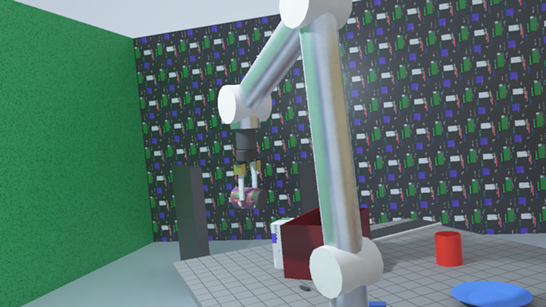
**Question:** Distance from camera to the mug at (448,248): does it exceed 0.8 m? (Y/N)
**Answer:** Y

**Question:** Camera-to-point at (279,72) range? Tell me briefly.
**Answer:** Depth: 1.11 m.

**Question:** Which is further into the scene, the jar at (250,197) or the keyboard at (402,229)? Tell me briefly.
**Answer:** the keyboard

